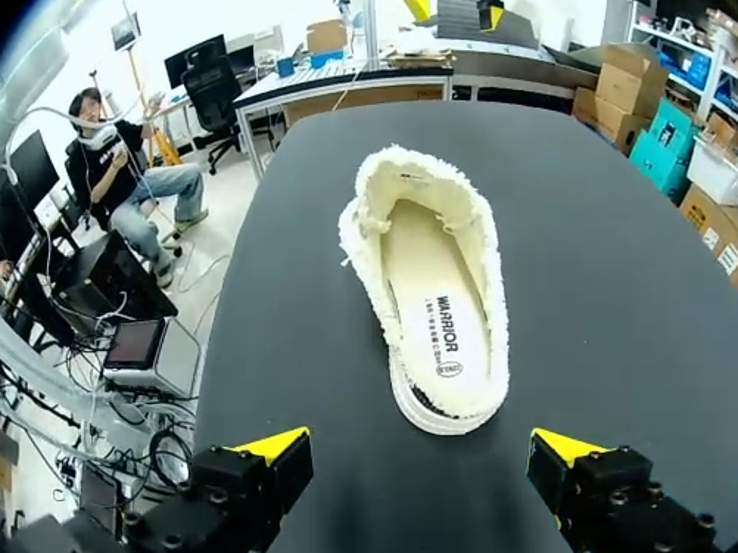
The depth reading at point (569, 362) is 20.3 cm.
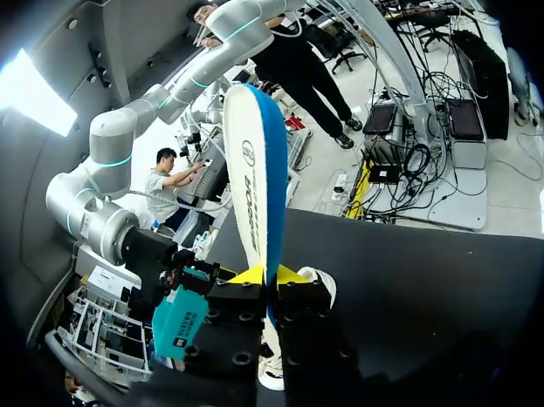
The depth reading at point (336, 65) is 240.5 cm.
